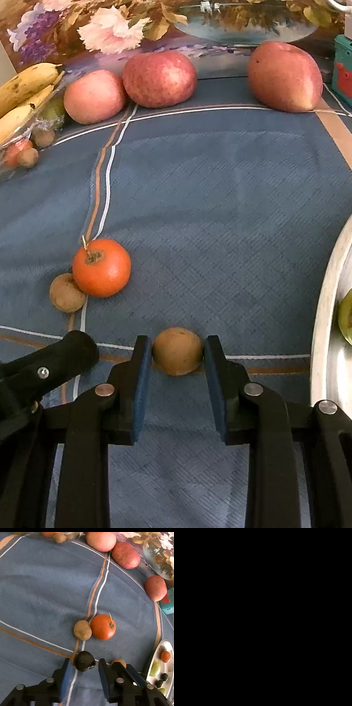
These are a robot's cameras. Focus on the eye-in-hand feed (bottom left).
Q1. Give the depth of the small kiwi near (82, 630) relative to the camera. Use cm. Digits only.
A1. 12.3

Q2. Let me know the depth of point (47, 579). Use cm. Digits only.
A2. 13.5

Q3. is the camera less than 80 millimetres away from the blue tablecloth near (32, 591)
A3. no

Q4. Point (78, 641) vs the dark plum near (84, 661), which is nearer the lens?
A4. dark plum near (84, 661)

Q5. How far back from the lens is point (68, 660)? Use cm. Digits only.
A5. 10.4

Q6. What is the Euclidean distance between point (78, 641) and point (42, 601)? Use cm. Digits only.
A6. 7.3

